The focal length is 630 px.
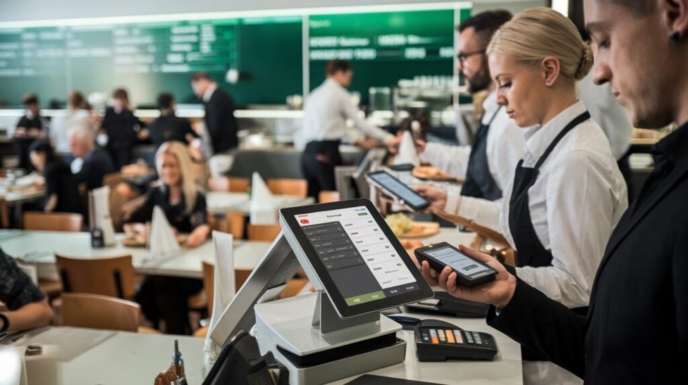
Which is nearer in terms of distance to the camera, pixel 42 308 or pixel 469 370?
pixel 469 370

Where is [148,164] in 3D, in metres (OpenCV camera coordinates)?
(-2.72, -0.39, 8.74)

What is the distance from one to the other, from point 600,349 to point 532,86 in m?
0.99

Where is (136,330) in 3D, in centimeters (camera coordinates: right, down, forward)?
(-79, 53, 240)

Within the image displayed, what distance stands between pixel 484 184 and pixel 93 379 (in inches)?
74.5

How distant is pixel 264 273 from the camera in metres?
1.43

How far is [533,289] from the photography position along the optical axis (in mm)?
1389

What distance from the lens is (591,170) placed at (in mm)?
1615

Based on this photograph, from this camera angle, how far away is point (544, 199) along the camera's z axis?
1732 millimetres

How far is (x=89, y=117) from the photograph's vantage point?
9195mm

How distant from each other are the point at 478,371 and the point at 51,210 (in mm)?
5513

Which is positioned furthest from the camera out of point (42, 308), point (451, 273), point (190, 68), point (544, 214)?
point (190, 68)

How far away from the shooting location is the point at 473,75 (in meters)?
3.22

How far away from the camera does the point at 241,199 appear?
5.56 m

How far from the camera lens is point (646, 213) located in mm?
938

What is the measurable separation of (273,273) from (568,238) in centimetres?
76

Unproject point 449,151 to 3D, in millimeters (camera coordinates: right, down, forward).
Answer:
(638, -245, 3779)

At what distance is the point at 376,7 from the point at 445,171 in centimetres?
545

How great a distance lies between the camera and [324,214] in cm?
138

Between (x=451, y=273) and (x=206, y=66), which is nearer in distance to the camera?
(x=451, y=273)

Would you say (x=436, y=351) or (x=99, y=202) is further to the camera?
(x=99, y=202)

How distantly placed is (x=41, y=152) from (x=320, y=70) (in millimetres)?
4258

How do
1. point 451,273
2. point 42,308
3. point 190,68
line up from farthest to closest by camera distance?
1. point 190,68
2. point 42,308
3. point 451,273
